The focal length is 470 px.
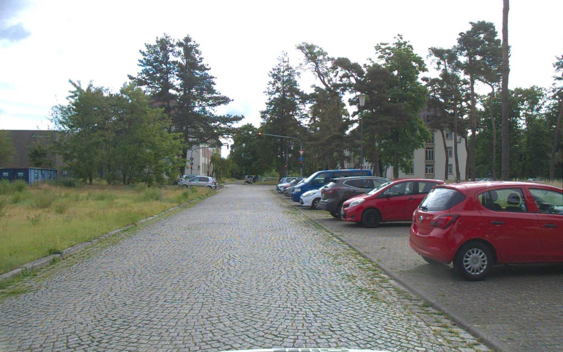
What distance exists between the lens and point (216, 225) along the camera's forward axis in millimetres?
15183

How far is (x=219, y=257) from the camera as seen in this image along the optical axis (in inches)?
348

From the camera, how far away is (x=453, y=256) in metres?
7.36

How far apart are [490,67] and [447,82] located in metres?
23.8

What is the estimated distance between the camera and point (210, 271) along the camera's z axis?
7605 mm

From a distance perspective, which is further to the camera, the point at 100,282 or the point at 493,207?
the point at 493,207

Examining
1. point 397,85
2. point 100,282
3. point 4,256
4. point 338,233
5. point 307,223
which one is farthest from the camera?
point 397,85

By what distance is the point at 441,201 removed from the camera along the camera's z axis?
28.4 feet

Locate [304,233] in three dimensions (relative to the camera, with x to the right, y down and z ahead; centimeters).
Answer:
(51, 161, 1322)

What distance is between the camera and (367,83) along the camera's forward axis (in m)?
50.1

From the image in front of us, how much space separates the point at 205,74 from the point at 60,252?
6231cm

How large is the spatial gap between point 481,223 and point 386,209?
25.1 feet

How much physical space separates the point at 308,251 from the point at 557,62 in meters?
76.2

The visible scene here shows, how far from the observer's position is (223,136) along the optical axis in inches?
2623

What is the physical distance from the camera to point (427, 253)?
309 inches

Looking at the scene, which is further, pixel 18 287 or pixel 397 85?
pixel 397 85

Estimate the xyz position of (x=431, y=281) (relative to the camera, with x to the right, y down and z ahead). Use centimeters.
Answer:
(224, 160, 732)

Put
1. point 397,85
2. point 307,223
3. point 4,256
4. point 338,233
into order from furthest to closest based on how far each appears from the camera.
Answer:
point 397,85 > point 307,223 > point 338,233 > point 4,256

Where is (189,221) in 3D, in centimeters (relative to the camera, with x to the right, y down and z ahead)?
(-334, 160, 1640)

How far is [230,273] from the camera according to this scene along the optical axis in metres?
7.57

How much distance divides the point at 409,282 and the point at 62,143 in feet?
148

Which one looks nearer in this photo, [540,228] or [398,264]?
[540,228]

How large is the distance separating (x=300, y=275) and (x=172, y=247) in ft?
13.3
